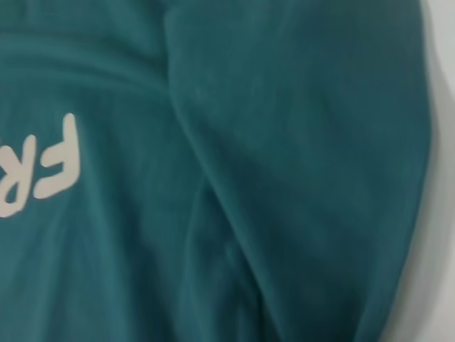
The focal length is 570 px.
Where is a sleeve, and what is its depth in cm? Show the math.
Pixel: (297, 78)
Endpoints: (200, 162), (427, 146)
Size in pixels = √((427 - 200)² + (162 - 146)²) = 228 px
Actual size ≈ 8.7 cm
Depth = focal length · actual size / size in pixels = 570 · 8.7 / 228 = 21.8 cm
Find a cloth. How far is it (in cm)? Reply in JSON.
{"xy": [143, 121], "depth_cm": 29.6}
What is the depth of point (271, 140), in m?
0.228
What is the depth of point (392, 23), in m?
0.233
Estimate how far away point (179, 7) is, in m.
0.286
